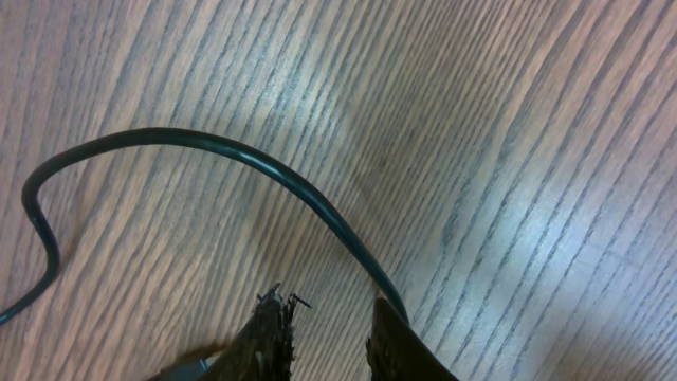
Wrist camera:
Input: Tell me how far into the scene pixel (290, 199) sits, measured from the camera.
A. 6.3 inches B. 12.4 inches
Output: A.
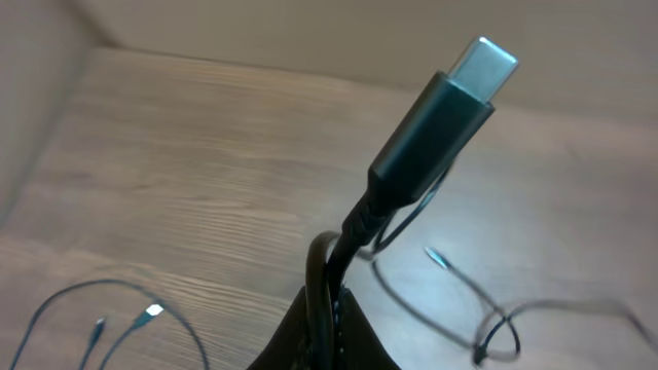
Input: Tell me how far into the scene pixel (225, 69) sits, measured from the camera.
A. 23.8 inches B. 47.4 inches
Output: A.
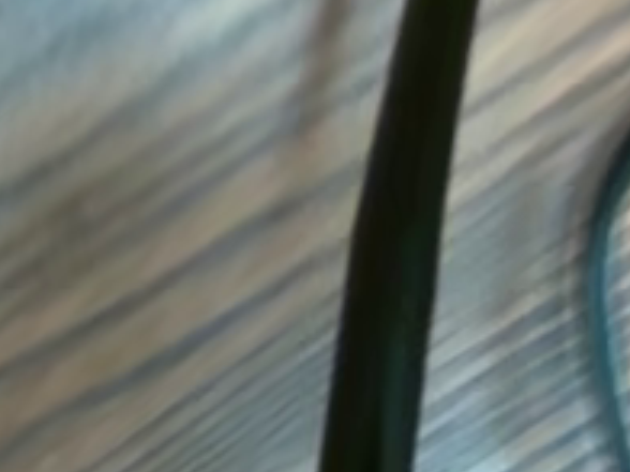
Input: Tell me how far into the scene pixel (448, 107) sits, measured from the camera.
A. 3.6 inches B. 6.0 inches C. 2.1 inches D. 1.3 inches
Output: B.
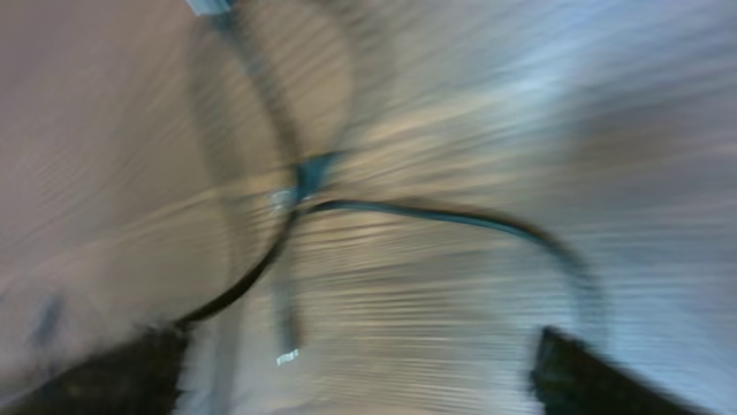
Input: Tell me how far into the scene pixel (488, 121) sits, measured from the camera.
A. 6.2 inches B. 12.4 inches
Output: A.
